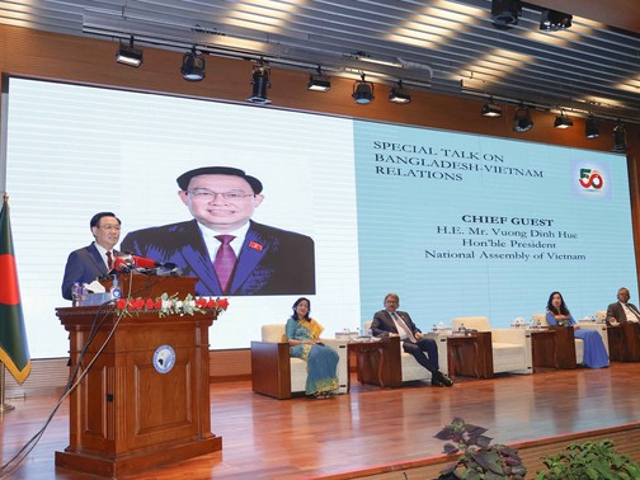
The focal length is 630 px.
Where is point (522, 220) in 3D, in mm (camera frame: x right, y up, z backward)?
(3044, 296, -9617)

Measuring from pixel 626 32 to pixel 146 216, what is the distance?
5862 millimetres

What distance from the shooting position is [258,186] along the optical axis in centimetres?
754

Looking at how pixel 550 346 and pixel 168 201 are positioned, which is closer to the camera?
pixel 168 201

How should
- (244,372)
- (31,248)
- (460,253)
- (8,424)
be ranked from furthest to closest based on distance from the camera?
(460,253) > (244,372) > (31,248) > (8,424)

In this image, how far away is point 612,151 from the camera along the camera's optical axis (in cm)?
1095

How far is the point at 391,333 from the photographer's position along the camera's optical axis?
270 inches

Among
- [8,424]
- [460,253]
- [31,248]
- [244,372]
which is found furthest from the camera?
[460,253]

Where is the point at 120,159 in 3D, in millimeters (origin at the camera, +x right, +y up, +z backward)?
(-2201, 887, -6870)

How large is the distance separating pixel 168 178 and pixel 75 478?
434cm

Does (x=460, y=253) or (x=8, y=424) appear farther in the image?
(x=460, y=253)

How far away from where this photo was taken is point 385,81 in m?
8.65

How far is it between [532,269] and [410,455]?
21.9 feet

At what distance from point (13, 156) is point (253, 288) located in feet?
9.66

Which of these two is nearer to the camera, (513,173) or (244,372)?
(244,372)

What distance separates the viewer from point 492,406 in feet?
17.1

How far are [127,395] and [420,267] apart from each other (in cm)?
582

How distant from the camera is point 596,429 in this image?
405 centimetres

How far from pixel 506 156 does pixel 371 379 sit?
4.48 meters

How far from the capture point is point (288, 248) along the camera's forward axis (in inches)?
302

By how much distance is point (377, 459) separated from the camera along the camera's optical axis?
3479mm

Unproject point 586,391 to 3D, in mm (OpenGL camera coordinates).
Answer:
(2462, -1406, -5941)

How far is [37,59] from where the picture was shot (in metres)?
6.60
